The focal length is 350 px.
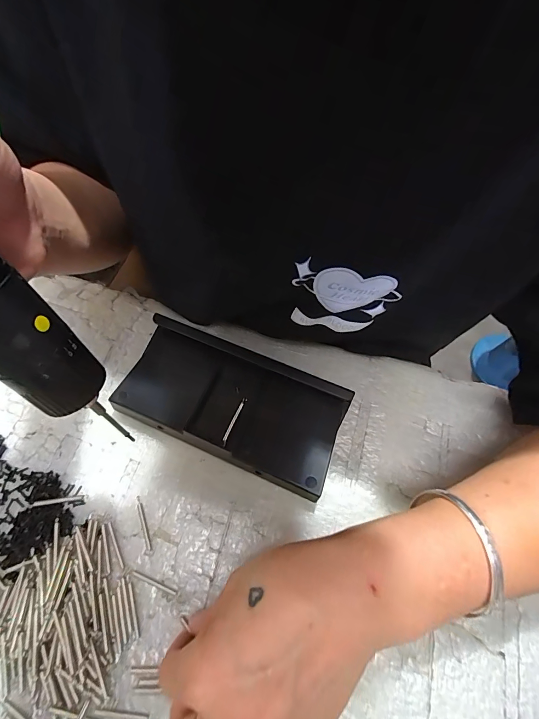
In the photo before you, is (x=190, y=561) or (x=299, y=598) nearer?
(x=299, y=598)

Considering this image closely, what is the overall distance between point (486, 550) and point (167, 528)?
190 mm

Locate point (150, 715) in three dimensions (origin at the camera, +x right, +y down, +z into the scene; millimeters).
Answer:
(-67, 202, 198)

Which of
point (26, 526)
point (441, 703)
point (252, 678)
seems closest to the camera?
point (252, 678)

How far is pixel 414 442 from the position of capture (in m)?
0.264

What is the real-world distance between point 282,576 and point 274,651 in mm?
27

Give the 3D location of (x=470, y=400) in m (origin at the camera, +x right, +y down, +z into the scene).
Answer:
(0.160, 0.032, 0.278)

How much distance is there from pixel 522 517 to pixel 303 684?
121mm

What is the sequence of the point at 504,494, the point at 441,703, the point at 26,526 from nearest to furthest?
the point at 504,494 < the point at 441,703 < the point at 26,526

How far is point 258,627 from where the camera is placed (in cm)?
15.1

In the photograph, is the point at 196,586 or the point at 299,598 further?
the point at 196,586

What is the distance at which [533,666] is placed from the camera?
207 mm

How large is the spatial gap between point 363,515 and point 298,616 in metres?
0.106

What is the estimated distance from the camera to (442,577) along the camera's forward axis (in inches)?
5.97

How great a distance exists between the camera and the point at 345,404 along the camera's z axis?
26.1 centimetres

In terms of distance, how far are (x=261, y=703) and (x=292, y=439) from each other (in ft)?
0.449

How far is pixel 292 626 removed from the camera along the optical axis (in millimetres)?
149

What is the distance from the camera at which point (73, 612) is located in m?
0.213

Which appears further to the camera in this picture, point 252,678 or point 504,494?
point 504,494

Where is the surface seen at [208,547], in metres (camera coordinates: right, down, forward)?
(-0.041, 0.127, 0.236)

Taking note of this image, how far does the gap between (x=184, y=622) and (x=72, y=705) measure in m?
0.071

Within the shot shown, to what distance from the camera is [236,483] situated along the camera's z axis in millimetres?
253

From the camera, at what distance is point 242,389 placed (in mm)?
263
